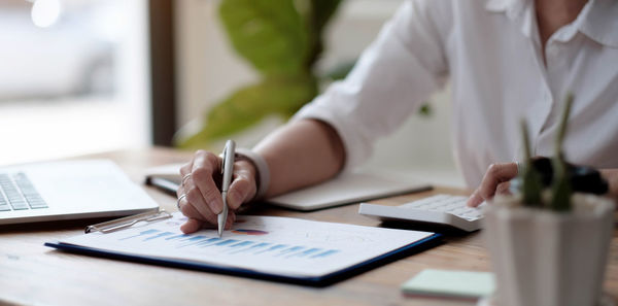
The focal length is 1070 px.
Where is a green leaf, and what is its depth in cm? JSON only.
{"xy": [252, 108], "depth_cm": 221.3}
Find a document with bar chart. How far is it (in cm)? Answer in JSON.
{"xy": [253, 246], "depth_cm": 100.0}
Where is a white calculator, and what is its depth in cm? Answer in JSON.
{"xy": [431, 212], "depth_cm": 106.3}
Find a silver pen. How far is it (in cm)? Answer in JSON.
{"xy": [226, 181], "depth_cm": 112.3}
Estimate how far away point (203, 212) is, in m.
1.083
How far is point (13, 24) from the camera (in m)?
2.456
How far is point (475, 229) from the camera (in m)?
1.075
